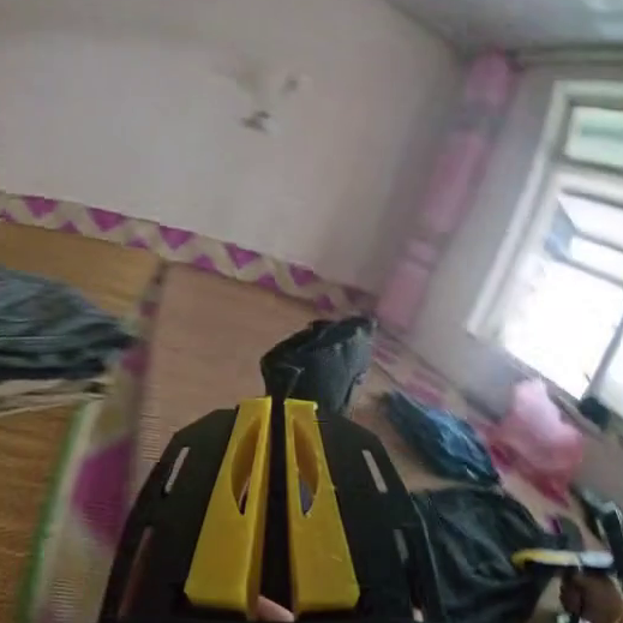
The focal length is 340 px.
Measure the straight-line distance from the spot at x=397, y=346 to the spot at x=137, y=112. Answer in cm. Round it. It's about 225 cm.
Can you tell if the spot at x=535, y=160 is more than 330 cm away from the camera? no
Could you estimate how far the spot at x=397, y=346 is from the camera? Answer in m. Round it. 2.29 m, roughly.
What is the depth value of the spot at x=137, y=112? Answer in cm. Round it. It's roughly 176 cm from the lens.
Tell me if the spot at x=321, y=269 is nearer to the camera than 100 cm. no
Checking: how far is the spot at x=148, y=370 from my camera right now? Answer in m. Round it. 0.70 m.
